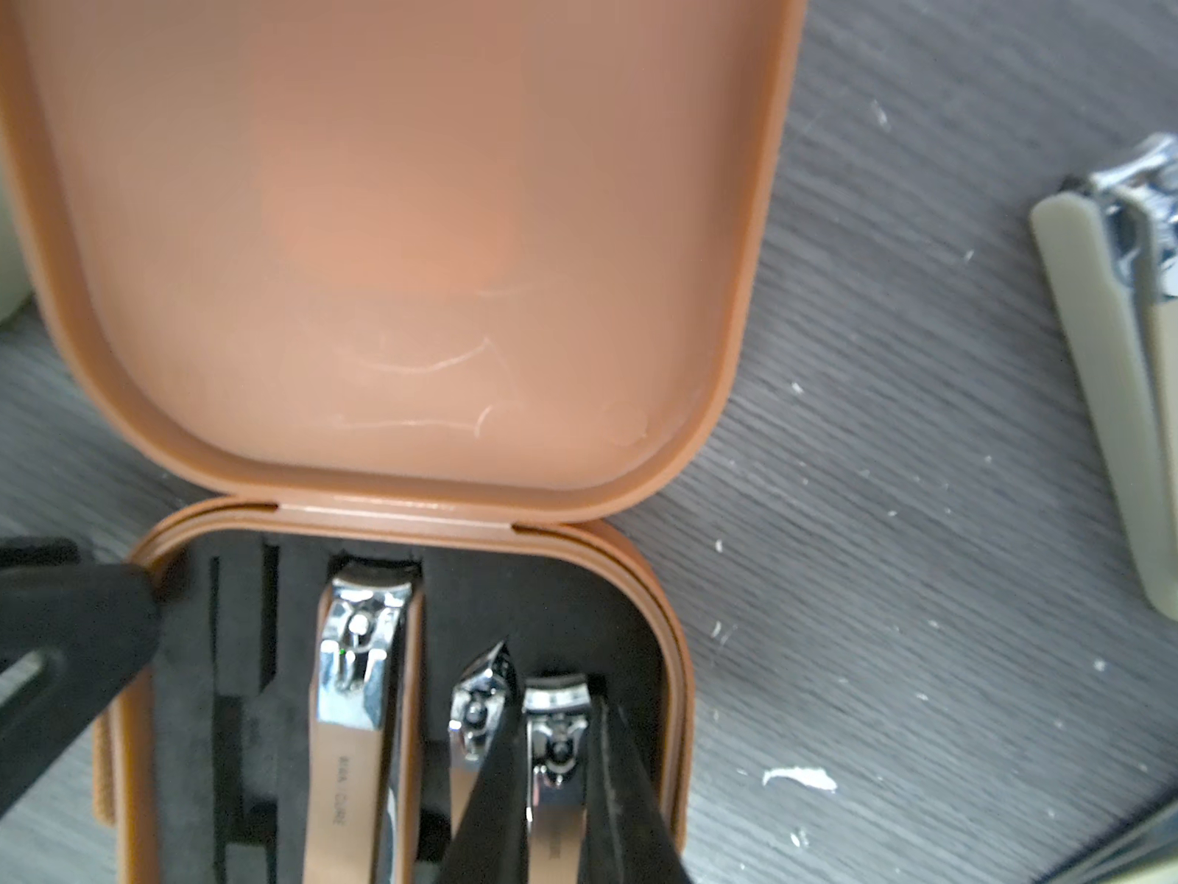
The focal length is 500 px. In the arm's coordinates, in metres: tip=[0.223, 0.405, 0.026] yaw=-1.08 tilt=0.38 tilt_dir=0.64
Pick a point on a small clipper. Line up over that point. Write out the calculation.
Small clipper: pixel (557, 755)
Spot straight below the gripper: (577, 727)
Error right in the image ≈ -0.003 m
Error up in the image ≈ 0.001 m
Image right, in the arm's axes = (cos(yaw), sin(yaw)) = (cos(-1.08), sin(-1.08)) = (0.471, -0.882)
Image up, in the arm's axes = (-sin(yaw), cos(yaw)) = (0.882, 0.471)
Move = error right × image right + error up × image up = -0.003 × (0.471, -0.882) + 0.001 × (0.882, 0.471) = (-0.001, 0.003) m
Target = tip + move = (0.223, 0.405) + (-0.001, 0.003) = (0.222, 0.408) m
Length of the move = √((-0.001)² + 0.003²) = 0.003 m
Already lined up (within 0.02 m)? 0.003 < 0.02, so yes
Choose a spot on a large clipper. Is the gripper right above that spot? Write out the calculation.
Large clipper: pixel (358, 689)
Spot straight below the gripper: (577, 727)
Error right in the image ≈ -0.037 m
Error up in the image ≈ 0.012 m
Image right, in the arm's axes = (cos(yaw), sin(yaw)) = (cos(-1.08), sin(-1.08)) = (0.471, -0.882)
Image up, in the arm's axes = (-sin(yaw), cos(yaw)) = (0.882, 0.471)
Move = error right × image right + error up × image up = -0.037 × (0.471, -0.882) + 0.012 × (0.882, 0.471) = (-0.007, 0.038) m
Target = tip + move = (0.223, 0.405) + (-0.007, 0.038) = (0.216, 0.443) m
Length of the move = √((-0.007)² + 0.038²) = 0.039 m
Lined up (within 0.02 m)? 0.039 ≥ 0.02, so no
